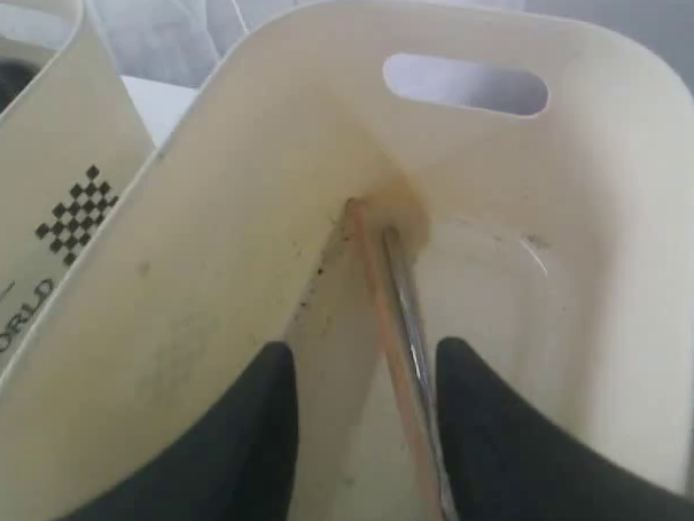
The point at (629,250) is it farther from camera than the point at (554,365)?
No.
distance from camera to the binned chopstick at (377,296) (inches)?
Approx. 12.6 inches.
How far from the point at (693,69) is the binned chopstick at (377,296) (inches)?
Approx. 9.7 inches.
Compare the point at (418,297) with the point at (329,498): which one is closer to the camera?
The point at (329,498).
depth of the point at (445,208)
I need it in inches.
Approx. 13.1 inches.
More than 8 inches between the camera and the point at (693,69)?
Yes.
